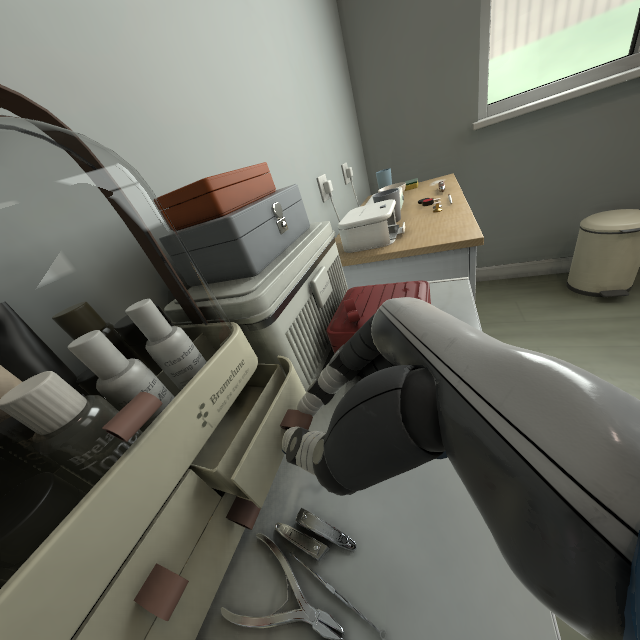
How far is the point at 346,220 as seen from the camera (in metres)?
0.769

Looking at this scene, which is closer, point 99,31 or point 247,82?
point 99,31

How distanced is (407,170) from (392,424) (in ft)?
5.852

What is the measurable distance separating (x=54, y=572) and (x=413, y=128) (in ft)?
6.103

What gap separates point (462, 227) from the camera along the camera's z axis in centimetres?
68.5

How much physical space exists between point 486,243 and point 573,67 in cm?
209.6

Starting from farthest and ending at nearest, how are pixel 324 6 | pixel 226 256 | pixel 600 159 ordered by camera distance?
pixel 600 159
pixel 324 6
pixel 226 256

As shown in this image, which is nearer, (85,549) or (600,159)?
(85,549)

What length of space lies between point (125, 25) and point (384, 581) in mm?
692

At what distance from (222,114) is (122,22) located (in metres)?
0.175

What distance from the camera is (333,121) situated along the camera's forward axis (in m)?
1.089

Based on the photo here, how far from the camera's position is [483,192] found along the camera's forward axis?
1472 millimetres

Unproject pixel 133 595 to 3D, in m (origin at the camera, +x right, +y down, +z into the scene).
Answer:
(-0.111, 0.164, 0.150)

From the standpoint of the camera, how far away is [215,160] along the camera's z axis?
0.479 m

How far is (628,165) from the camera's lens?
1.231m

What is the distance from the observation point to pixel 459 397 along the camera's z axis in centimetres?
8.1

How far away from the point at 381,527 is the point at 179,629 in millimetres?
158

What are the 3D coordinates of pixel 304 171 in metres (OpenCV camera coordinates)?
(-0.050, -0.477, 0.814)

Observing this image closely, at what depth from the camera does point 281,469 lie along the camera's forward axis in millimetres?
278

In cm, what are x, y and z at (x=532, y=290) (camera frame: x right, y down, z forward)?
(127.8, -17.7, 152.3)

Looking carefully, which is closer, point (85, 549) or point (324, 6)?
point (85, 549)

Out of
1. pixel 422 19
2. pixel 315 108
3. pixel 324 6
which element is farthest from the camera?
pixel 422 19

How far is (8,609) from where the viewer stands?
10.8cm
